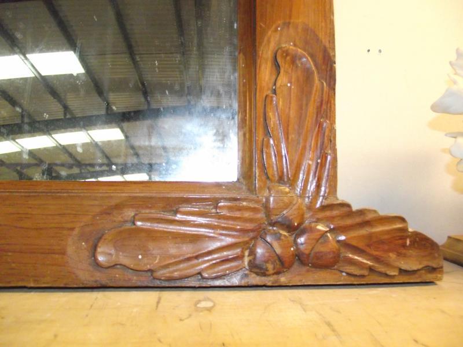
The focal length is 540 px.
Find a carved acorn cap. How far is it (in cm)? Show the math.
Location: (271, 253)
Edges: (249, 269), (291, 237)
Span in pixels = sqrt((291 - 249)^2 + (269 - 237)^2) = 53 px
Real span ≈ 6.8 cm
Depth = focal length * real span / span in pixels = 540 * 6.8 / 53 = 69.3 cm
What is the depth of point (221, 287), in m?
0.707
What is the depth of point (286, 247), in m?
0.691
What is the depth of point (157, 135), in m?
0.752
